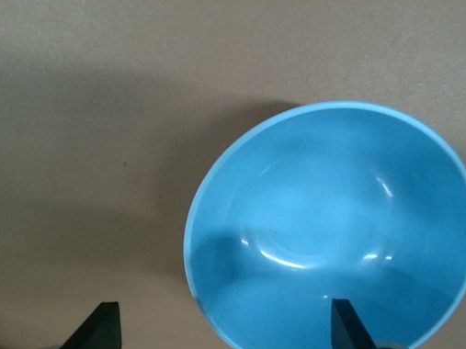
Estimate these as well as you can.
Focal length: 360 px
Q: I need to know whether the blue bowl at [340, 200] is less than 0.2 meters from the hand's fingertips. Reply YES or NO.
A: YES
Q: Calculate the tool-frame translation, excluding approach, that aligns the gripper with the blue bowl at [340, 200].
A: 0.063 meters to the right / 0.042 meters up
